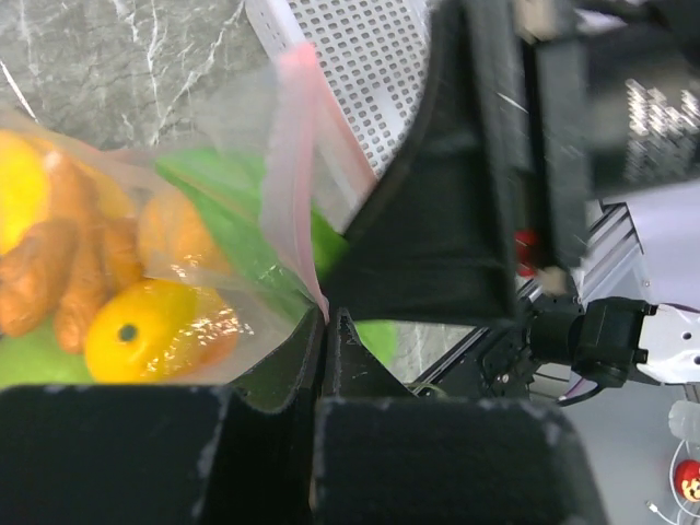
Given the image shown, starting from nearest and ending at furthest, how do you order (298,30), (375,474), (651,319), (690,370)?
(375,474) < (298,30) < (690,370) < (651,319)

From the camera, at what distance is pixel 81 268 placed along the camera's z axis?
0.803 ft

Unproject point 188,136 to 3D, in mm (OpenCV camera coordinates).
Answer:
(-130, -105, 345)

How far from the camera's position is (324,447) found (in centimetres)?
3.1

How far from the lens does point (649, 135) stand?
4.74 inches

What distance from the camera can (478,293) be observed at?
0.151 meters

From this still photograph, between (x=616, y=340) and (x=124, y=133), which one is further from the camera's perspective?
(x=616, y=340)

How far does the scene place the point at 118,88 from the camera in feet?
1.053

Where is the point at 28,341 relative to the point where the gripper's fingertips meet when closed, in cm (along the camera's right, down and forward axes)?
(-17.6, 2.6, 9.2)

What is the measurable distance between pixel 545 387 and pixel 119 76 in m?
0.549

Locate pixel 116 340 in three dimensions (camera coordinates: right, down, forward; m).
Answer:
(-0.125, 0.040, 0.228)

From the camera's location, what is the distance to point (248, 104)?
1.198ft

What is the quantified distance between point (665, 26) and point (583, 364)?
395 millimetres

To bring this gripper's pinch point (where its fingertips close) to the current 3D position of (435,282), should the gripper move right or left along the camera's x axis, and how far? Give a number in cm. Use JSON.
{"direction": "right", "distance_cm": 3.7}

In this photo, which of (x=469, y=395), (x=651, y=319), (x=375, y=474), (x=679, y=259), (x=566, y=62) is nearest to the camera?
(x=375, y=474)

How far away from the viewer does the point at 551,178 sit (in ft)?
0.395

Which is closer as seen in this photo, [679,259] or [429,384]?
[429,384]

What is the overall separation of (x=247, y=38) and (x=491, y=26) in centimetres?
32.8

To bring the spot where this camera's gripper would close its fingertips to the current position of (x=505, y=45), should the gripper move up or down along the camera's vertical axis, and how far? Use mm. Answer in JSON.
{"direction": "up", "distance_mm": 72}

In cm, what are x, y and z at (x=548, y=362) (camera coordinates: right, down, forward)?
(24.2, 11.8, 51.6)

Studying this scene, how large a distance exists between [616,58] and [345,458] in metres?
0.138

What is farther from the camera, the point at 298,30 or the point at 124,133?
the point at 124,133

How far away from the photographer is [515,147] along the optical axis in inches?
4.51

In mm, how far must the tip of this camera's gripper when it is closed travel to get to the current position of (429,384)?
340

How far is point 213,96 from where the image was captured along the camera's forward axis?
35.6 centimetres

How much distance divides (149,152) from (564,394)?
1.715 feet

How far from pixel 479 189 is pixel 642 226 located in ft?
2.238
